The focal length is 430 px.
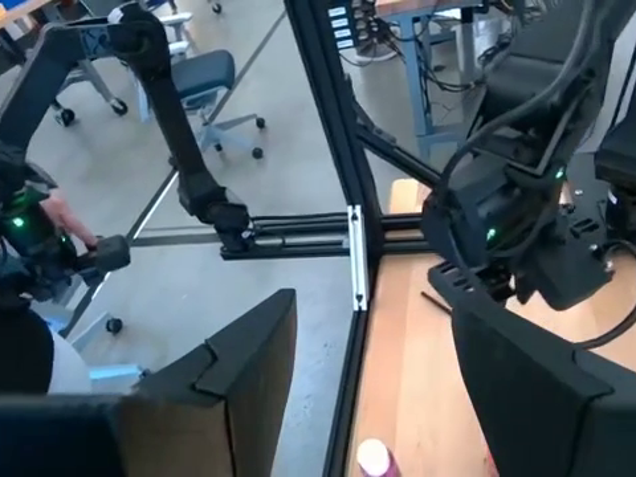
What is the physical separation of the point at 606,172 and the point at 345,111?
0.33 meters

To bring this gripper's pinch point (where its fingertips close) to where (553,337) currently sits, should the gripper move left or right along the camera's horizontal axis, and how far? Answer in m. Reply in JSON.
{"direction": "right", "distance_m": 0.027}

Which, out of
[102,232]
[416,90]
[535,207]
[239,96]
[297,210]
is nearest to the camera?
[535,207]

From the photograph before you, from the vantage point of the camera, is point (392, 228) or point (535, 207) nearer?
point (535, 207)

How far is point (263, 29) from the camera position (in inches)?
170.25

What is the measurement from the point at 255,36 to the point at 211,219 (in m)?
4.08

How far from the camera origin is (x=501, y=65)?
1.038 feet

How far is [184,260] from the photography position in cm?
219.0

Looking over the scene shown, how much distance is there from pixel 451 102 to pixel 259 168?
3.847 ft

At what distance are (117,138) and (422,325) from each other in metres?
3.61

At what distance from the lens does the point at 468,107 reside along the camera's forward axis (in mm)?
1977

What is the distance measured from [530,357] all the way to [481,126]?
0.31 metres

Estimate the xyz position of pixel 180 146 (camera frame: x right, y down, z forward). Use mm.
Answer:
(-209, -141, 667)

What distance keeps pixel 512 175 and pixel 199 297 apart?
1.82m

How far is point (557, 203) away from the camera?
0.34 meters

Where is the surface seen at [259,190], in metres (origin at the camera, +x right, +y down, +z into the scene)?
(-0.330, -0.274, 2.445)

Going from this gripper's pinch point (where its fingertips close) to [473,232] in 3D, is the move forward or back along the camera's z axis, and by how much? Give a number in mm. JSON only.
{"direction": "forward", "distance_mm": 200}

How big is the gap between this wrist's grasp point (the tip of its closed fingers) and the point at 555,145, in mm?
251

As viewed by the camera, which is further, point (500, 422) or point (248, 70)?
point (248, 70)

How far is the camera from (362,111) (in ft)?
1.76

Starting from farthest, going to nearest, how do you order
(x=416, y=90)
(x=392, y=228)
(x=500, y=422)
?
1. (x=416, y=90)
2. (x=392, y=228)
3. (x=500, y=422)

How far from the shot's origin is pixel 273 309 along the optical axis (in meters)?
0.09

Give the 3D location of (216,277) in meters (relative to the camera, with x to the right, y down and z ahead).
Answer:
(-0.470, 0.182, 2.031)

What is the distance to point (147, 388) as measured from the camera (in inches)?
2.44

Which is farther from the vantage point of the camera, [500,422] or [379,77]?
[379,77]

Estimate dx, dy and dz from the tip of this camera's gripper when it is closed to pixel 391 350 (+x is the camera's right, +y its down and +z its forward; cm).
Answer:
(8.2, 13.0, 45.6)

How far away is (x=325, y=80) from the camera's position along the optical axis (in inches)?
19.46
